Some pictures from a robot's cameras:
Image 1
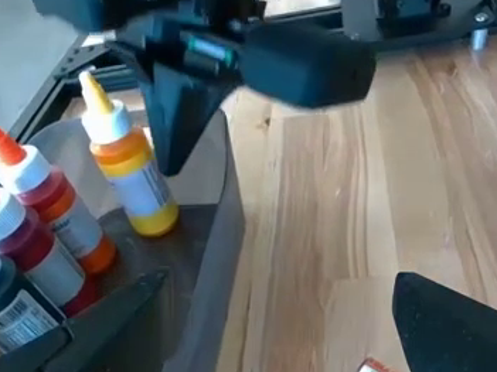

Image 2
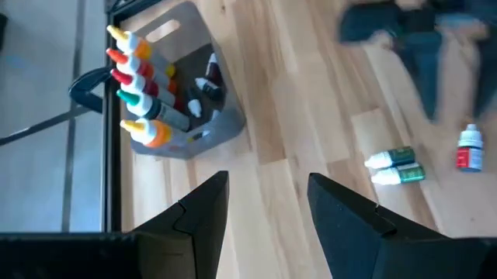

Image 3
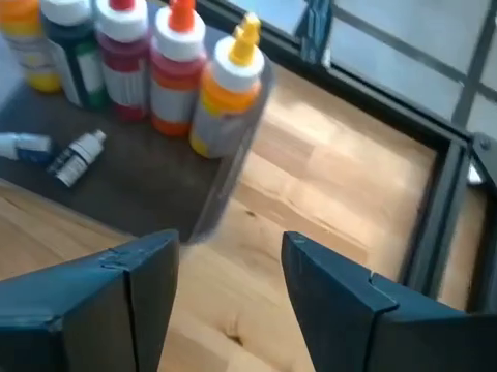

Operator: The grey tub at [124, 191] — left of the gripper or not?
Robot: yep
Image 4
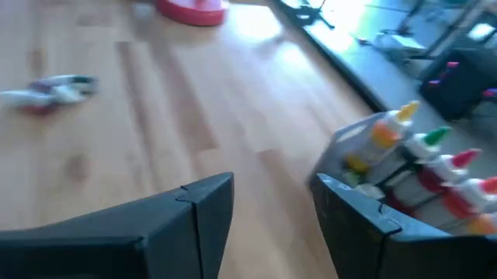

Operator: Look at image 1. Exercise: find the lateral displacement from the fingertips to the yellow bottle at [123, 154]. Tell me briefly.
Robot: Roughly 8.6 centimeters to the left for the yellow bottle at [123, 154].
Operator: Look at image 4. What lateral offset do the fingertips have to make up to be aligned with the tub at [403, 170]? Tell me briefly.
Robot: Just about 17.4 centimeters to the right.
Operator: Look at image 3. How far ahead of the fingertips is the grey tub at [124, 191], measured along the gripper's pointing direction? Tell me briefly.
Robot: Close to 13.6 centimeters.
